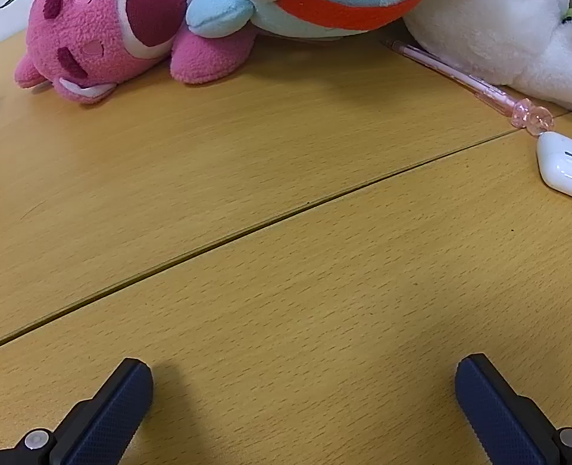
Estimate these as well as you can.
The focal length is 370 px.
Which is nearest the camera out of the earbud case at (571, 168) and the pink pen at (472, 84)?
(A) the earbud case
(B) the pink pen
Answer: A
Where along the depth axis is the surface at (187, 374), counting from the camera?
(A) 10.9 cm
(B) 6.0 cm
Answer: A
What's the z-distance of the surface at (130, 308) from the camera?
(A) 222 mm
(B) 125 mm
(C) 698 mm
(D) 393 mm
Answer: B
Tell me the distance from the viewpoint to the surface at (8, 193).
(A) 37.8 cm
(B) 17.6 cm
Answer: B
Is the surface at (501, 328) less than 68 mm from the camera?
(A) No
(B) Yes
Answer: A
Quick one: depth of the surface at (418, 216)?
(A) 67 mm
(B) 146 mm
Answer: B
